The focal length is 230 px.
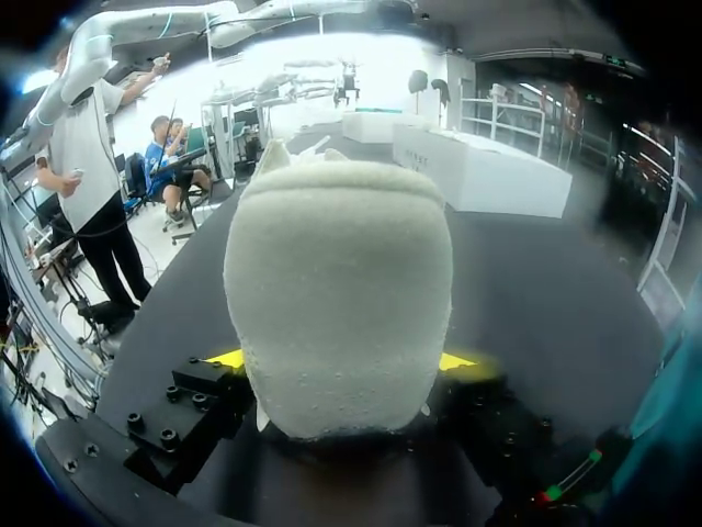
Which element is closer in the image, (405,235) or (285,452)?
(405,235)

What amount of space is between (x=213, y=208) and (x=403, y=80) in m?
3.995

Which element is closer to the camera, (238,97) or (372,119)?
(372,119)

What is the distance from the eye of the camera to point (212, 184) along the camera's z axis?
1612 mm

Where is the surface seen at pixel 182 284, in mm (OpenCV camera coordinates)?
(-165, 20, 195)

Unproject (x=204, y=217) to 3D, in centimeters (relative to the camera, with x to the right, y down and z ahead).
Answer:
(-115.8, -39.0, 165.1)

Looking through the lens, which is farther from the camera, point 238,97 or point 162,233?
point 162,233

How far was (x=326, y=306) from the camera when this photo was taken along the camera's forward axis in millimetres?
60

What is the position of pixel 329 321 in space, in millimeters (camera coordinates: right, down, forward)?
(-4, 15, 61)

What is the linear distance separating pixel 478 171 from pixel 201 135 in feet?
7.834

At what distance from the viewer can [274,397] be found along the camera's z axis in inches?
2.66

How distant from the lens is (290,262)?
0.057 meters

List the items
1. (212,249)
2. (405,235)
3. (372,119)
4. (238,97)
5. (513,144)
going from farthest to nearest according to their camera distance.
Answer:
(513,144) > (238,97) > (372,119) > (212,249) > (405,235)

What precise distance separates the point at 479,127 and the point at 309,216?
501.8 centimetres

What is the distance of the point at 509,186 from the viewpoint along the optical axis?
0.909 feet

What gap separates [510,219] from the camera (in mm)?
294

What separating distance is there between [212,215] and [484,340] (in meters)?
0.395

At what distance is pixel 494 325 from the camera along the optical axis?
5.74 inches

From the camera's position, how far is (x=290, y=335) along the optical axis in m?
0.062

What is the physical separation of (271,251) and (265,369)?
0.038m

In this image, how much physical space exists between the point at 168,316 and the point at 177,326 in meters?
0.020

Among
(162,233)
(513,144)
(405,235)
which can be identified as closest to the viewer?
(405,235)

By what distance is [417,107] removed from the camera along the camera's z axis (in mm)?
3501
